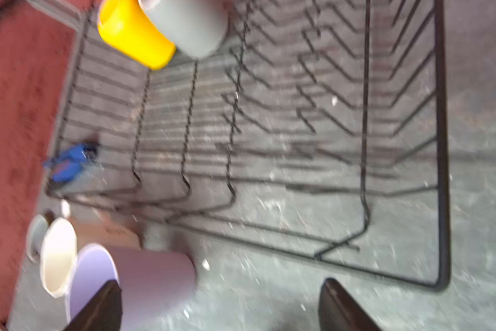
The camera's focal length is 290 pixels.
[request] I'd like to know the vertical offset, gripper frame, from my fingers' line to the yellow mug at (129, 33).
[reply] up 0.019 m
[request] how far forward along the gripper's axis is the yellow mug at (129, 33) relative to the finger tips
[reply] 0.359 m
